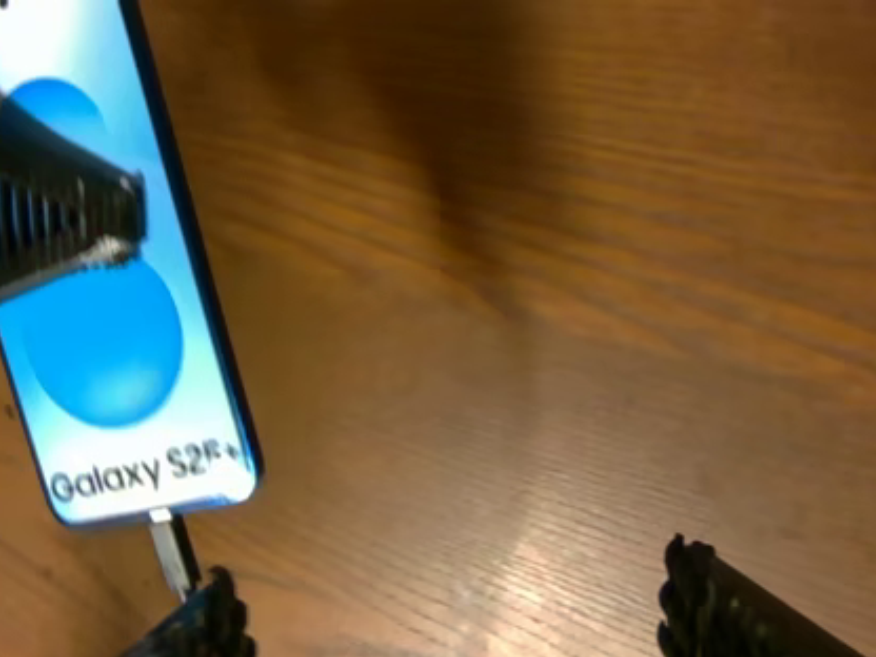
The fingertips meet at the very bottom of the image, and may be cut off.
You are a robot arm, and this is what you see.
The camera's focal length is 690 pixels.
Query: Does the phone near x=114, y=340 lie left or right of the jaws?
Result: Left
Query: Estimate the camera's range to the phone near x=114, y=340.
Result: 193 mm
